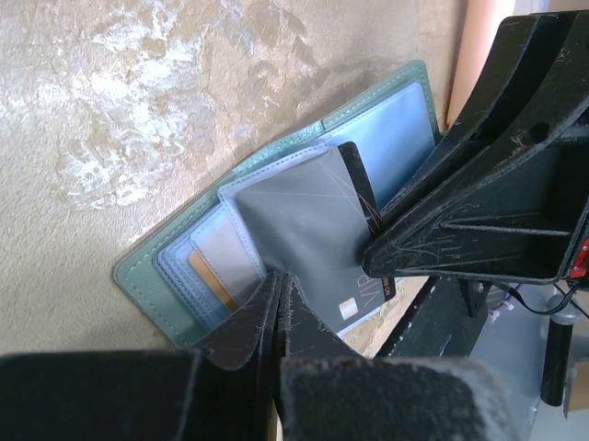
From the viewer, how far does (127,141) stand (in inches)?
4.51

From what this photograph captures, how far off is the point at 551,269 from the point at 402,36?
0.165 m

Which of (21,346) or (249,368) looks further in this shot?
(21,346)

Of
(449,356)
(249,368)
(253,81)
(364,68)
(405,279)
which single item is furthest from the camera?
(449,356)

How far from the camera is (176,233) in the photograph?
12.8 cm

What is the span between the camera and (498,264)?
0.150 m

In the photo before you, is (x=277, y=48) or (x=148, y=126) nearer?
(x=148, y=126)

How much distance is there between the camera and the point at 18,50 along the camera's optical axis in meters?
0.093

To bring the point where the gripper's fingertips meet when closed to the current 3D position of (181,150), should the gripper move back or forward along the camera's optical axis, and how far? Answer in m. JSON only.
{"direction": "back", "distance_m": 0.020}

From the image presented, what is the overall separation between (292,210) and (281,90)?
0.057 m

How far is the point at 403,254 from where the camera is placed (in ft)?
0.471

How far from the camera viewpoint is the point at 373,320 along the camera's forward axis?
238 millimetres

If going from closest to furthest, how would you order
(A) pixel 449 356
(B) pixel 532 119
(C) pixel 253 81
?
1. (B) pixel 532 119
2. (C) pixel 253 81
3. (A) pixel 449 356

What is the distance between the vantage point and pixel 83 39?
0.103 metres

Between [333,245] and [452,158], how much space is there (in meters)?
0.065

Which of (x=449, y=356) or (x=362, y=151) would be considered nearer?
(x=362, y=151)

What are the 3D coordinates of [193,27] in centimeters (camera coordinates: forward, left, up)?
(12.6, 3.8, 7.0)

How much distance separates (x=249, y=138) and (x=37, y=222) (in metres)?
0.081

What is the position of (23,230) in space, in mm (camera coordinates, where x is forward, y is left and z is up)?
(98, 76, -2)

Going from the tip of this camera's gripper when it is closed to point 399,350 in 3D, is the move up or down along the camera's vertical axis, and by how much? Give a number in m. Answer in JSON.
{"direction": "down", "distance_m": 0.069}

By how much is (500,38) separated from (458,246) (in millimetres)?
92

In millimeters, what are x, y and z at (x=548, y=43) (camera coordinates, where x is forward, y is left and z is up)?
(143, -100, 72)

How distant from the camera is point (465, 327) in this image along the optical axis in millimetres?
351

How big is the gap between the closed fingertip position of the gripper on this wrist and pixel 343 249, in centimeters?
3.0

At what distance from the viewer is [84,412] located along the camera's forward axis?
2.9 centimetres

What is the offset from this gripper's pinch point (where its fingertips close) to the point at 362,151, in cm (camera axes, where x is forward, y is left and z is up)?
(0.7, -3.5, 5.6)

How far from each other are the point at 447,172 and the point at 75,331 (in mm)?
154
